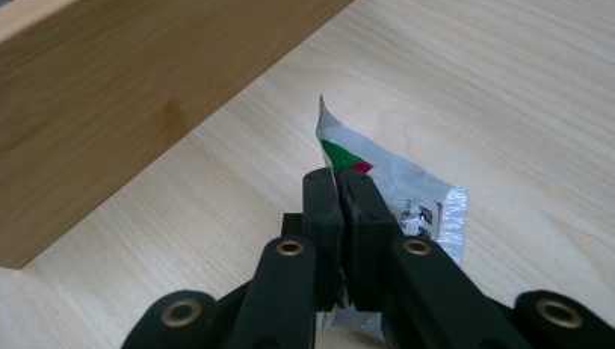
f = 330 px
nearest pick (the spot at pixel (40,98), the spot at pixel (597,186)): the spot at pixel (40,98)
pixel of the pale wooden table: (531,83)
Euclidean the spot at pixel (204,133)–the spot at pixel (460,227): 117 millimetres
